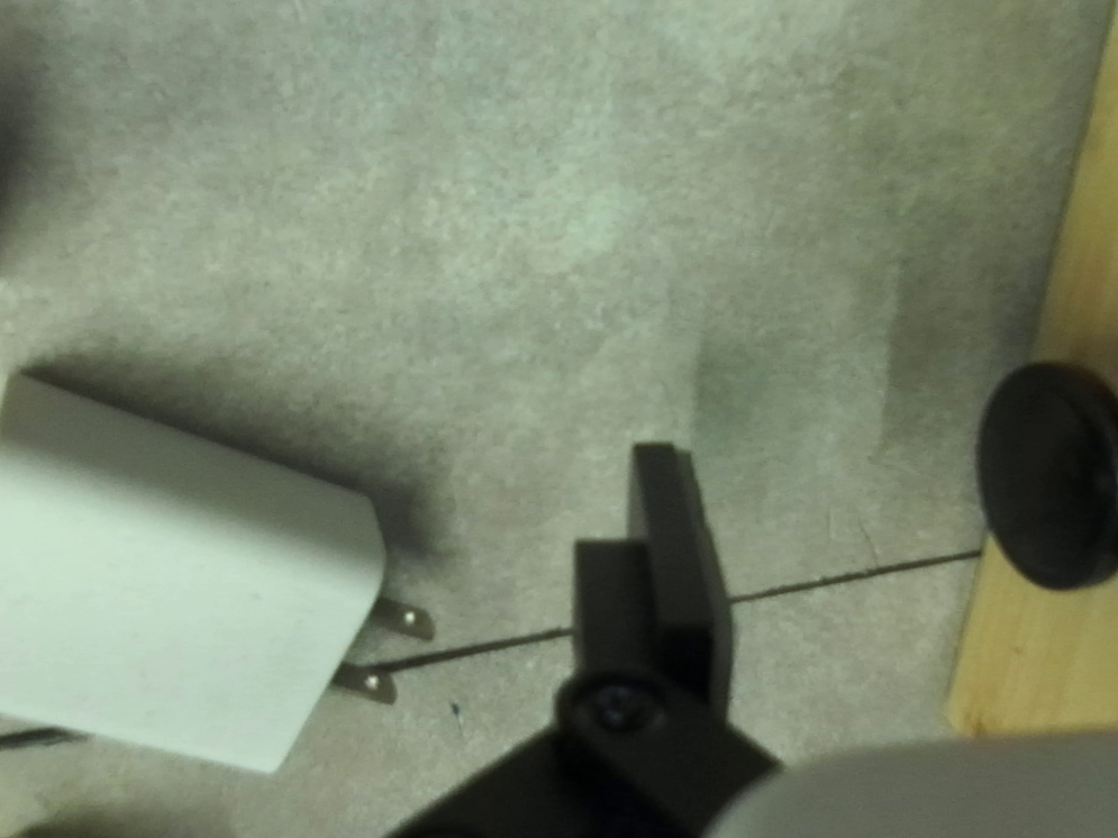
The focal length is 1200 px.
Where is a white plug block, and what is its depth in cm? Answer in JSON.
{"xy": [148, 575], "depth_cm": 15.0}
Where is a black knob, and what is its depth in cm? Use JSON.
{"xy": [1059, 474], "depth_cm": 16.5}
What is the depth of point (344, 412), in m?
0.174
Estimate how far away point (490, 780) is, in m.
0.106
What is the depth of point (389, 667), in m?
0.197
